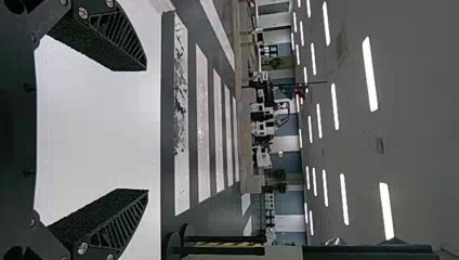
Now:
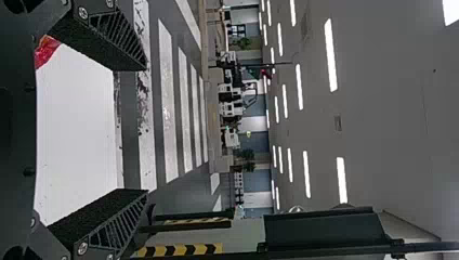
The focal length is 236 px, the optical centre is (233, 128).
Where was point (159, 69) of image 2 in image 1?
[195, 91]
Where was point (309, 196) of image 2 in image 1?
[347, 223]
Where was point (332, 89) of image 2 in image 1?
[373, 109]
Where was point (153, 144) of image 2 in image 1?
[187, 164]
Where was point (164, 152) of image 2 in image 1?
[197, 171]
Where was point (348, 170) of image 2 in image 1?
[393, 198]
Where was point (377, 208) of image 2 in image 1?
[434, 246]
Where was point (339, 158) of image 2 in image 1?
[382, 184]
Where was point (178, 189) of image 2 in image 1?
[209, 209]
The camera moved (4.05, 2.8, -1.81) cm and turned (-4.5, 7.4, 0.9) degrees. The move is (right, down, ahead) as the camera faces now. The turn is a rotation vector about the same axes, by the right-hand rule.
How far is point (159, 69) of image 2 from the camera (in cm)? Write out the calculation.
Same point in image 1: (195, 91)
Lens distortion: small
With the camera's turn undone = (195, 91) rotated by (4.5, -7.4, -0.9) degrees = (161, 71)
Shift in x = 161 − 159 = 2 px, too small to triangulate
Depth by eye ≈ 313.0 cm
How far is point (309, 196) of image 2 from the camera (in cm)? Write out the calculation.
Same point in image 1: (347, 223)
Lens distortion: small
With the camera's turn undone = (347, 223) rotated by (4.5, -7.4, -0.9) degrees = (310, 196)
Shift in x = 310 − 309 = 1 px, too small to triangulate
Depth by eye ≈ 628.9 cm
